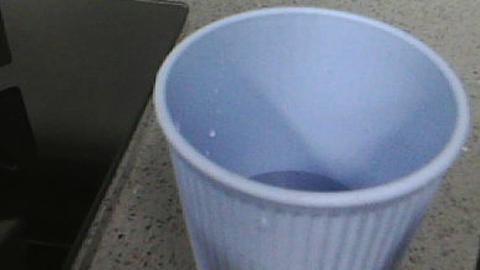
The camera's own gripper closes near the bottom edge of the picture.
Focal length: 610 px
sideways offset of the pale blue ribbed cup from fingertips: right: 0.010 metres
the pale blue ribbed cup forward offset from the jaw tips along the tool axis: 0.019 metres
